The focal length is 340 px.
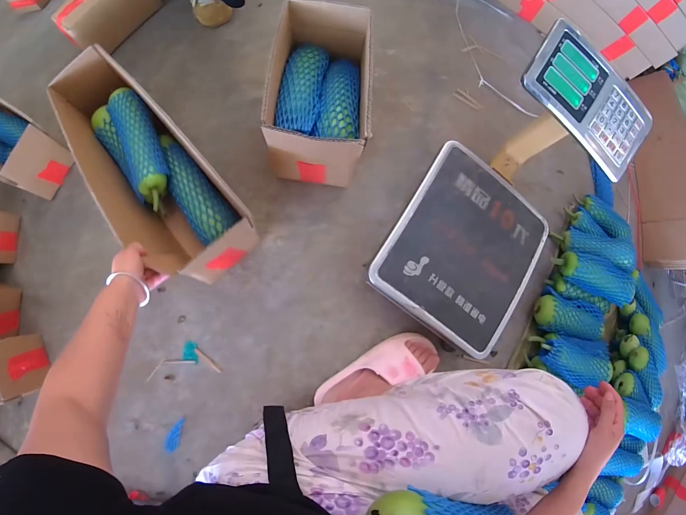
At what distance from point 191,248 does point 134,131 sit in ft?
0.853

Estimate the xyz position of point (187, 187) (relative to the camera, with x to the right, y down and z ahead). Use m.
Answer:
(-0.276, -0.131, 0.560)

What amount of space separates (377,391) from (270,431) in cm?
24.6

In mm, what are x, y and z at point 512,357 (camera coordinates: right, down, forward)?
(400, 219, 696)

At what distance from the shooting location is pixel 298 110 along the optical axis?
0.491 m

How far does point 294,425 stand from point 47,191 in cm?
74.5

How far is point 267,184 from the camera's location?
2.168ft

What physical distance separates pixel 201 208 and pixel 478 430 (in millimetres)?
542

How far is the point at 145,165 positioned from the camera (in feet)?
1.677

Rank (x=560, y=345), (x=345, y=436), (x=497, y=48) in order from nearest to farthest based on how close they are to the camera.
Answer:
(x=345, y=436) → (x=560, y=345) → (x=497, y=48)

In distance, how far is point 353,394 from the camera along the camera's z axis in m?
0.596

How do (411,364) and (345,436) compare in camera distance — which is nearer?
(345,436)

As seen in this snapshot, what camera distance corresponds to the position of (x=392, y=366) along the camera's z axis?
1.987ft

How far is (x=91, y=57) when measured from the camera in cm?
44.7

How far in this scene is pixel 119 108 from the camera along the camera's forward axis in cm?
51.8

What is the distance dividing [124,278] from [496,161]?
736 mm

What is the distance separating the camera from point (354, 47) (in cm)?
51.7

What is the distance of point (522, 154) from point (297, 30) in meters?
0.512

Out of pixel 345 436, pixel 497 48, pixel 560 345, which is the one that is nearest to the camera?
pixel 345 436

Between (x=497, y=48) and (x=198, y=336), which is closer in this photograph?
(x=198, y=336)

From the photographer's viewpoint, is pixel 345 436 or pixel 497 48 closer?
pixel 345 436

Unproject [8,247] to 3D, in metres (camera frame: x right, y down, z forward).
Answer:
(-0.837, -0.041, 0.551)

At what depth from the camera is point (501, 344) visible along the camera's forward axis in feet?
2.254
